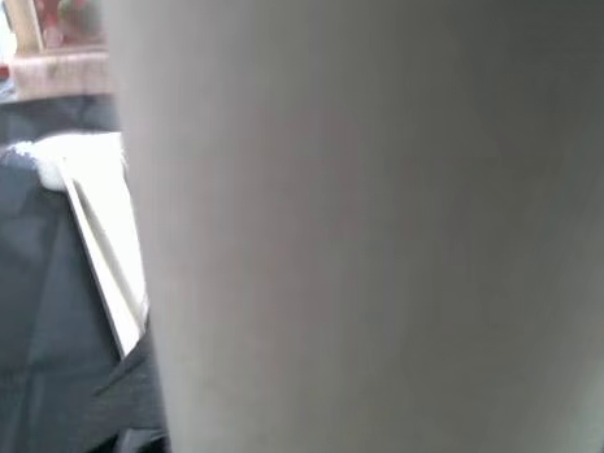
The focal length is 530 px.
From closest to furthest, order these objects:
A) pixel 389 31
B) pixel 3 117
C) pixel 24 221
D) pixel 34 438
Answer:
pixel 389 31, pixel 34 438, pixel 24 221, pixel 3 117

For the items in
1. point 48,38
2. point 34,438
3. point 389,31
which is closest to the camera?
point 389,31

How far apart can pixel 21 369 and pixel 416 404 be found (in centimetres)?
28.3

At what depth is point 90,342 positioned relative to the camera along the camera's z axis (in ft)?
0.970

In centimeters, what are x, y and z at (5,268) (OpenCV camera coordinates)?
(-20.5, 2.9, 35.6)

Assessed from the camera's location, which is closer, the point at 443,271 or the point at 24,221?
the point at 443,271

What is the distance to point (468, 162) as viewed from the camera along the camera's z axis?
0.151ft

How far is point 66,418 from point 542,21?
0.270 metres

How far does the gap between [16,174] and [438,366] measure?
1.701 feet

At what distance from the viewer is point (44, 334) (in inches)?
11.83

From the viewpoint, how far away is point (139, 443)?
0.216 ft

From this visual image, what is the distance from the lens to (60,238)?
388 millimetres

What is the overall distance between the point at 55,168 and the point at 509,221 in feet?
1.430

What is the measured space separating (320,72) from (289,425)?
3.7cm

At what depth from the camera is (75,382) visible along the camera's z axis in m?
0.271

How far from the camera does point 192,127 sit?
49 millimetres

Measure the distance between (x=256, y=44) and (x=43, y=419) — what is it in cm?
26.3

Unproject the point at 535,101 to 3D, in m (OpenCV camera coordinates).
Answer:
(0.020, -0.010, 0.045)

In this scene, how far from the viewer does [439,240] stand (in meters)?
0.048

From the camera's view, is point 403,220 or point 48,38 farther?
point 48,38

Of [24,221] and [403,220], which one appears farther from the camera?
[24,221]

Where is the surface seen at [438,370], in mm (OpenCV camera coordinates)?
(13, 14, 52)

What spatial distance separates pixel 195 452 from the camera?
6.4 centimetres
